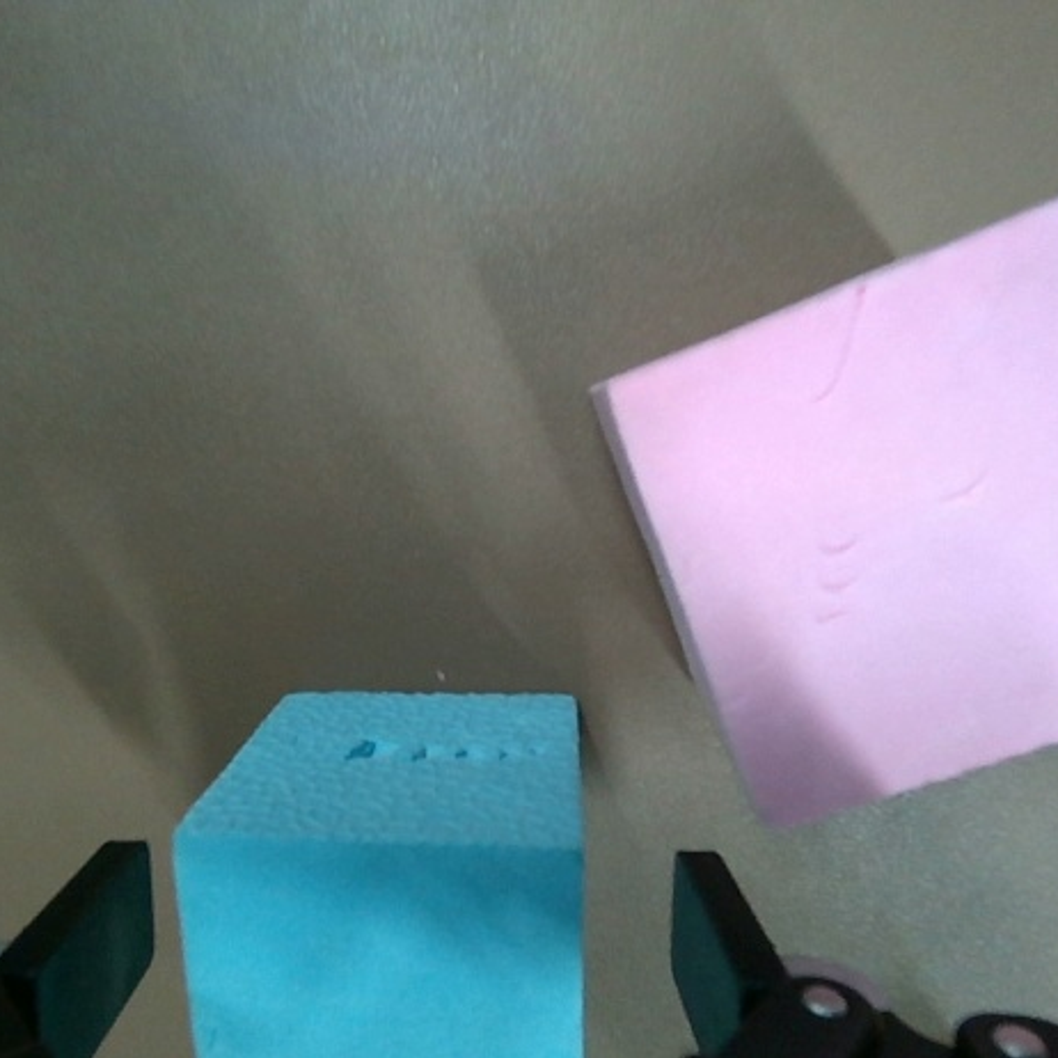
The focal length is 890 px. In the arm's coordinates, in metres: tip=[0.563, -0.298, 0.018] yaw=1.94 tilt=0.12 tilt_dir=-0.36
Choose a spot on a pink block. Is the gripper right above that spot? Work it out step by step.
Pink block: at (910, 562)
Where the gripper would land: (414, 895)
Error right in the image ≈ 0.070 m
Error up in the image ≈ 0.070 m
Image right, in the arm's axes = (cos(yaw), sin(yaw)) = (cos(1.94), sin(1.94)) = (-0.361, 0.933)
Image up, in the arm's axes = (-sin(yaw), cos(yaw)) = (-0.933, -0.361)
Move = error right * image right + error up * image up = 0.070 * (-0.361, 0.933) + 0.070 * (-0.933, -0.361) = (-0.091, 0.040) m
Target = tip + move = (0.563, -0.298) + (-0.091, 0.040) = (0.472, -0.258) m
Length of the move = sqrt((-0.091)^2 + 0.040^2) = 0.099 m
Lined up (within 0.02 m)? 0.099 >= 0.02, so no
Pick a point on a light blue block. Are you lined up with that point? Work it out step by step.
Light blue block: at (385, 882)
Where the gripper would land: (414, 895)
Error right in the image ≈ 0.002 m
Error up in the image ≈ 0.025 m
Image right, in the arm's axes = (cos(yaw), sin(yaw)) = (cos(1.94), sin(1.94)) = (-0.361, 0.933)
Image up, in the arm's axes = (-sin(yaw), cos(yaw)) = (-0.933, -0.361)
Move = error right * image right + error up * image up = 0.002 * (-0.361, 0.933) + 0.025 * (-0.933, -0.361) = (-0.024, -0.007) m
Target = tip + move = (0.563, -0.298) + (-0.024, -0.007) = (0.539, -0.305) m
Length of the move = sqrt((-0.024)^2 + (-0.007)^2) = 0.025 m
Lined up (within 0.02 m)? 0.025 >= 0.02, so no
